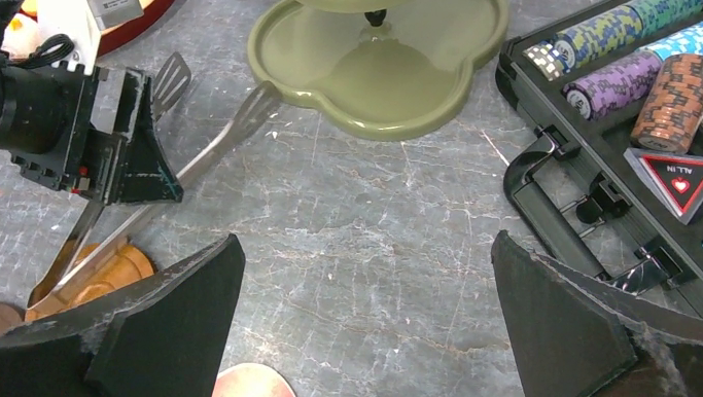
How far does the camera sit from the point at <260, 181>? In this image, the depth of the point at <260, 181> is roughly 0.420 meters.
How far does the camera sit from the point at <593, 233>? In this image, the depth of the point at <593, 233> is roughly 0.349 meters.
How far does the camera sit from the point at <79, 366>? In this image, the depth of the point at <79, 366> is roughly 0.069 meters.
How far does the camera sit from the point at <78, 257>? In this image, the depth of the point at <78, 257> is roughly 0.387 meters.
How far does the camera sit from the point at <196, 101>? In this image, the depth of the point at <196, 101> is roughly 0.476 meters.
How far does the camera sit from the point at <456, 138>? In this image, the depth of the point at <456, 138> is roughly 0.415 meters.
